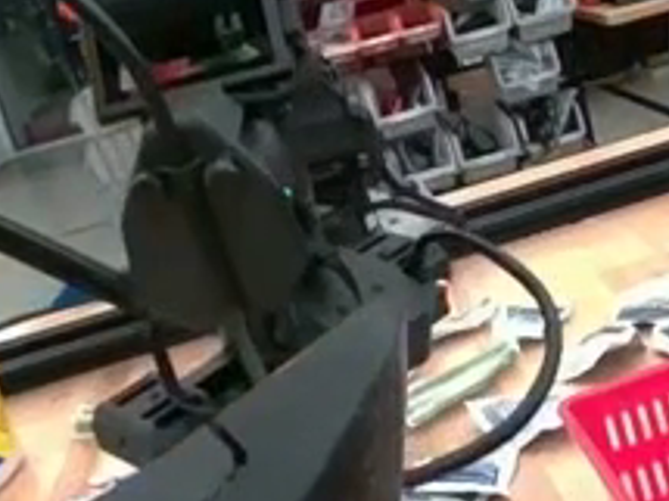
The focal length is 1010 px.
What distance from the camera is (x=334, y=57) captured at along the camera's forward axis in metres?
2.312

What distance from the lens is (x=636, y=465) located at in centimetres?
40.1

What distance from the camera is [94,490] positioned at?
58.7cm

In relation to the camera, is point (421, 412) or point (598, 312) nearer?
point (421, 412)

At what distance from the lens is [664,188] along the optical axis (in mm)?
766

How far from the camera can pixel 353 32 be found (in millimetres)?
2352

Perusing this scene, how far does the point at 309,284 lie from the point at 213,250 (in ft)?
0.211

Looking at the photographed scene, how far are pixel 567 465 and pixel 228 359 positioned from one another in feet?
0.532

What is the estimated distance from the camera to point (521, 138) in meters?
2.374

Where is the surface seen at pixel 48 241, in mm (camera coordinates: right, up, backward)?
(-203, 8, -754)

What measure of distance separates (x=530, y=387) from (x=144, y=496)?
1.624 ft

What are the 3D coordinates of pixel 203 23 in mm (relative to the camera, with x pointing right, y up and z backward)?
(-50, 88, -392)

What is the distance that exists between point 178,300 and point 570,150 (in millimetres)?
2128

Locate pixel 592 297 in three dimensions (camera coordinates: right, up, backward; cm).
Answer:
(16.4, -2.9, -62.5)

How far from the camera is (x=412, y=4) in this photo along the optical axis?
230.4 cm

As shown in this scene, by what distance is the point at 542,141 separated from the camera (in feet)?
7.780

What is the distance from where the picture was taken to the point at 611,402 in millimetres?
396

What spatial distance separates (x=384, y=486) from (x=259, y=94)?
0.315m

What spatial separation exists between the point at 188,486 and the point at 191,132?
0.919 ft
